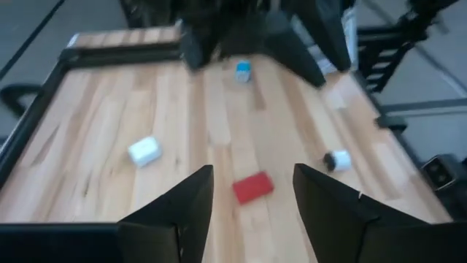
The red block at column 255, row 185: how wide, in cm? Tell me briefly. The width across the red block at column 255, row 185 works out to 4 cm.
